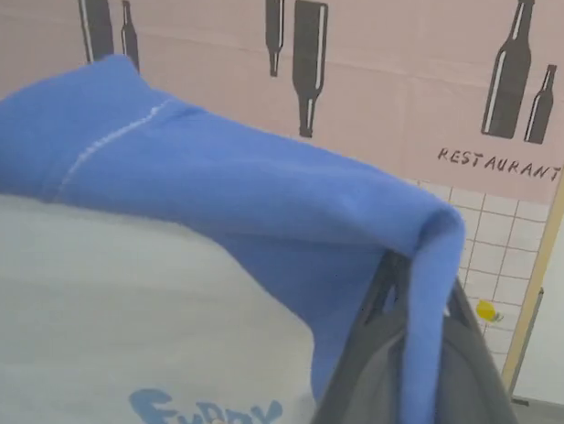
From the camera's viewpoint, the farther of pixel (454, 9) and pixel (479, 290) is pixel (479, 290).
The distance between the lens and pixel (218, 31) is sixty-seven centimetres.
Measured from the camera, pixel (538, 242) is sixty-one centimetres away.
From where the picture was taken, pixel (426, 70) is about fifty-eight centimetres away.
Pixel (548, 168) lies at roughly fifty-six centimetres from the camera.
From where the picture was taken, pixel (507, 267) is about sixty-four centimetres away.
